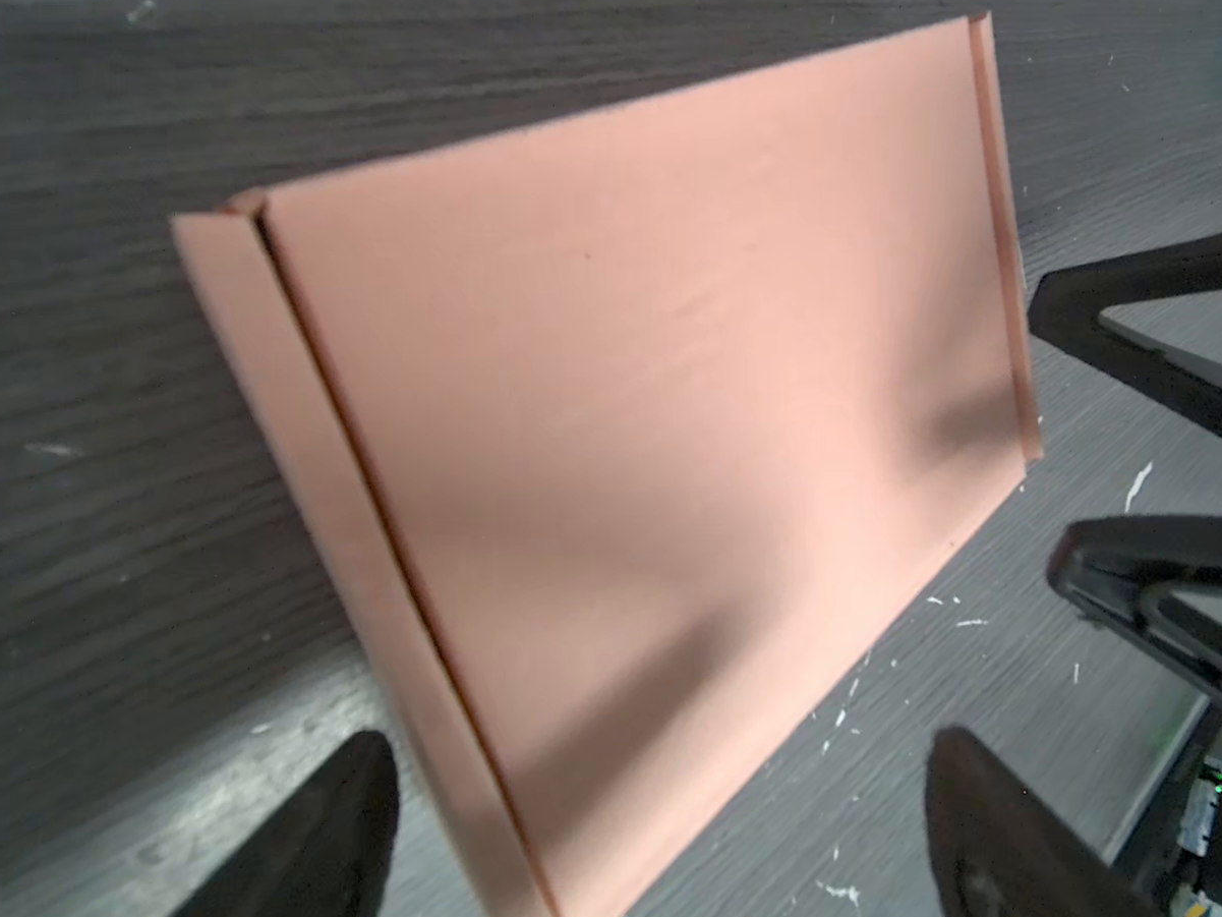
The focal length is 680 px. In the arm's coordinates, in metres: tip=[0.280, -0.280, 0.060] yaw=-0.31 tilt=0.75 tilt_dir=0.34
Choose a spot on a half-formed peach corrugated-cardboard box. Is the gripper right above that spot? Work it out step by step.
Half-formed peach corrugated-cardboard box: pixel (632, 353)
Where the gripper would land: (623, 759)
Gap right in the image ≈ 0.001 m
Gap up in the image ≈ 0.055 m
Image right, in the arm's axes = (cos(yaw), sin(yaw)) = (cos(-0.31), sin(-0.31)) = (0.952, -0.305)
Image up, in the arm's axes = (-sin(yaw), cos(yaw)) = (0.305, 0.952)
Move = gap right × image right + gap up × image up = 0.001 × (0.952, -0.305) + 0.055 × (0.305, 0.952) = (0.018, 0.052) m
Target = tip + move = (0.280, -0.280) + (0.018, 0.052) = (0.298, -0.228) m
Length of the move = √(0.018² + 0.052²) = 0.055 m
Lined up (within 0.02 m)? 0.055 ≥ 0.02, so no
